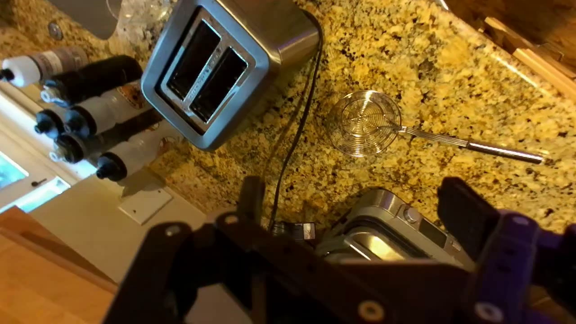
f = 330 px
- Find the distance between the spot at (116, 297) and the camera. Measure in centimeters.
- Estimated at 8 cm.
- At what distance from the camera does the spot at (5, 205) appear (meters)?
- It's 0.72 m away.
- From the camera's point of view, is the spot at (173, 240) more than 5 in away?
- No
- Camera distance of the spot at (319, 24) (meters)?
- 0.62 m from the camera.
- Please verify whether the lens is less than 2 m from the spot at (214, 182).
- Yes
